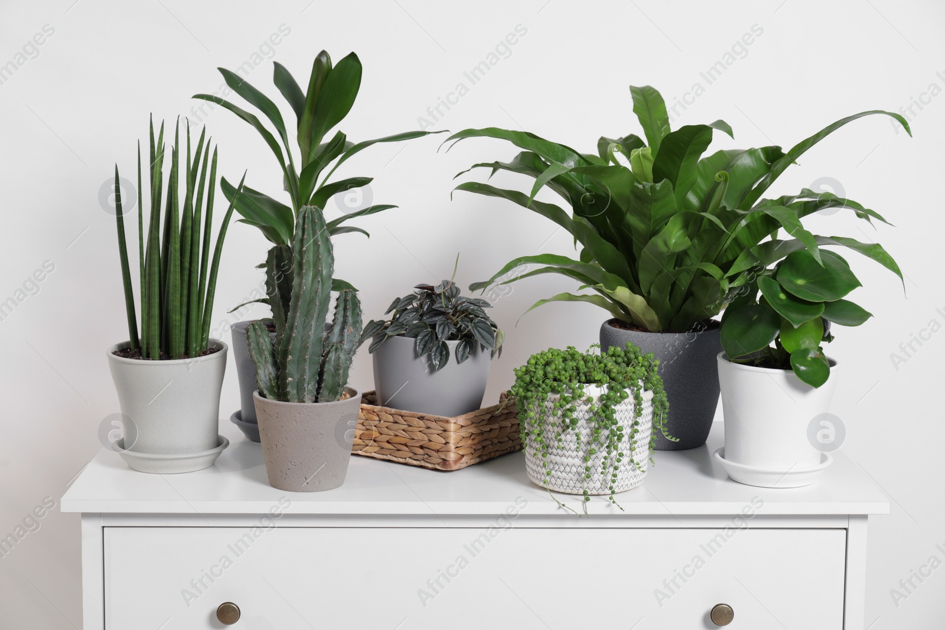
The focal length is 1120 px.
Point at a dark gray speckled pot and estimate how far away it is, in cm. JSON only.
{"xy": [680, 378], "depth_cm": 140.8}
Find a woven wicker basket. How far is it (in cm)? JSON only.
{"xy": [436, 436], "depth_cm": 136.2}
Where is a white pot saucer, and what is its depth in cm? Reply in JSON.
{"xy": [773, 474], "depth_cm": 129.5}
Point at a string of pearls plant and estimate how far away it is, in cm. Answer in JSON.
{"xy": [601, 415], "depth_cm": 124.5}
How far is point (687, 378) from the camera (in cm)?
140.9
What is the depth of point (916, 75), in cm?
178.9
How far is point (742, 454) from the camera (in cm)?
131.3
